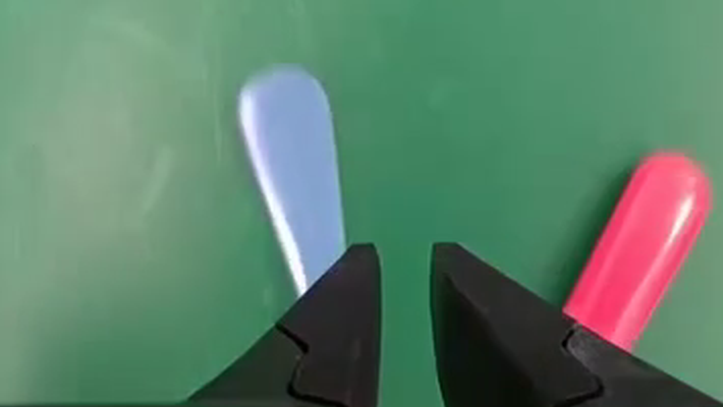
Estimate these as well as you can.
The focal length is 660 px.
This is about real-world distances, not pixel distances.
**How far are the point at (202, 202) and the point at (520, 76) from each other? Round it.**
About 0.08 meters.

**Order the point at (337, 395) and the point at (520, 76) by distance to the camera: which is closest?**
The point at (337, 395).

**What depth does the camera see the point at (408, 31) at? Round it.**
About 0.16 meters.

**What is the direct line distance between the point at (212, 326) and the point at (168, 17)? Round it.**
About 0.07 meters.

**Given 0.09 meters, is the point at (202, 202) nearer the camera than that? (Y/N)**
N.

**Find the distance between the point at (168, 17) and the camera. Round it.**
About 0.15 meters.

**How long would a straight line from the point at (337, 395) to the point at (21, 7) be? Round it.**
About 0.13 meters.

